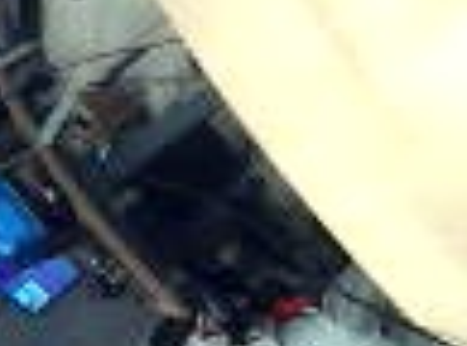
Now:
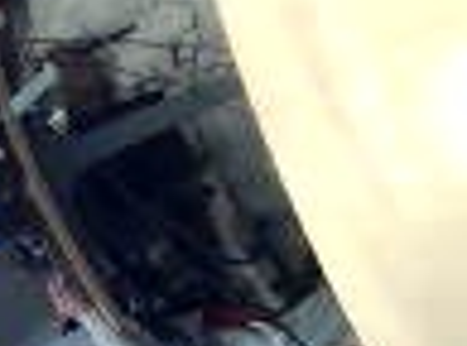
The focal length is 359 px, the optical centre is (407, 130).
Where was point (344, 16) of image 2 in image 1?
out of view
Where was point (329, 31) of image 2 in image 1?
out of view
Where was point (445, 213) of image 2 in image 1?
[319, 39]
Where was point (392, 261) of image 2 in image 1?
[309, 122]
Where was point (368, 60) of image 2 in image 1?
out of view
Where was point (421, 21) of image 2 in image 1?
out of view
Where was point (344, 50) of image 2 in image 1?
out of view
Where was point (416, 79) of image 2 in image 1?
out of view
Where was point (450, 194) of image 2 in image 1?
[313, 14]
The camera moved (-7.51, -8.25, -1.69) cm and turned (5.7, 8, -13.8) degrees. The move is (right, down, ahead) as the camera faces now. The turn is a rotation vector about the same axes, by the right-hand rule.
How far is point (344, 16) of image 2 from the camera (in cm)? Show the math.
Same point in image 1: out of view, so can't triangulate
Depth ≈ 16.4 cm
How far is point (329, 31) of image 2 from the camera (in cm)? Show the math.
Same point in image 1: out of view, so can't triangulate
Depth ≈ 17.0 cm
